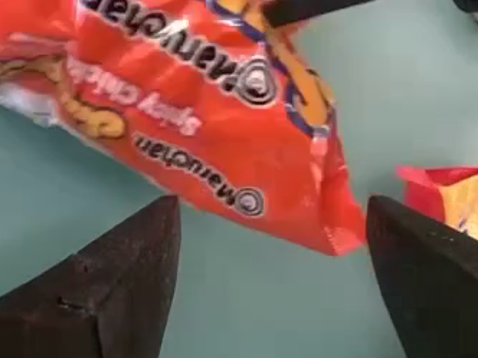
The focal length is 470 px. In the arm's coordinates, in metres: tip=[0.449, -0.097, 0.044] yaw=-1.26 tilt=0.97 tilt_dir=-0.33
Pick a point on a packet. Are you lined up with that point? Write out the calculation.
Packet: pixel (336, 236)
Going straight down, the gripper lands at: (275, 216)
Offset right in the picture ~ 0.017 m
Offset up in the picture ~ -0.003 m
Picture right, in the arm's axes = (cos(yaw), sin(yaw)) = (cos(-1.26), sin(-1.26)) = (0.306, -0.952)
Picture up, in the arm's axes = (-sin(yaw), cos(yaw)) = (0.952, 0.306)
Move = offset right * picture right + offset up * picture up = 0.017 * (0.306, -0.952) + (-0.003) * (0.952, 0.306) = (0.002, -0.017) m
Goal = tip + move = (0.449, -0.097) + (0.002, -0.017) = (0.451, -0.114) m
Distance to move = sqrt(0.002**2 + (-0.017)**2) = 0.017 m
Lined up (within 0.02 m)? 0.017 < 0.02, so yes
